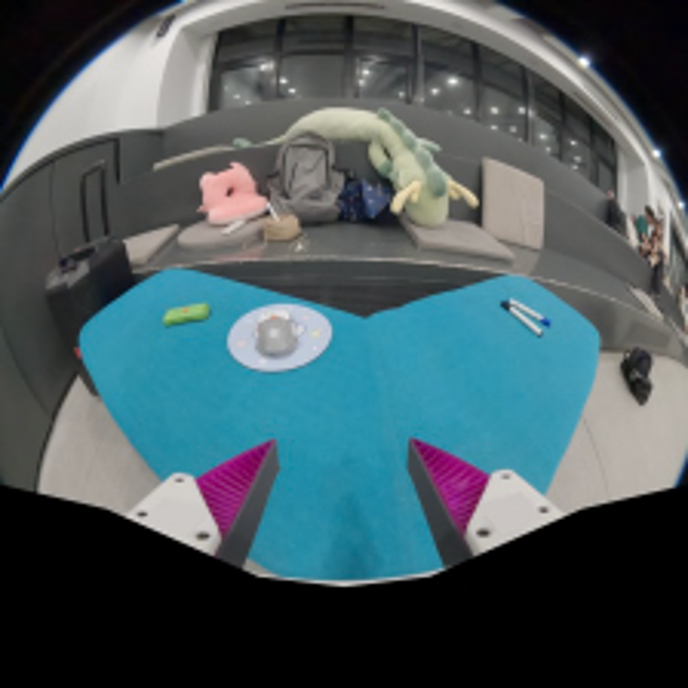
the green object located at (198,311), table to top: 2.4 cm
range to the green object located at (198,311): 52.0 cm
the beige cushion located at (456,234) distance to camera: 103.0 cm
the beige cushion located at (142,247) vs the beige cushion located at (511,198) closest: The beige cushion located at (142,247)
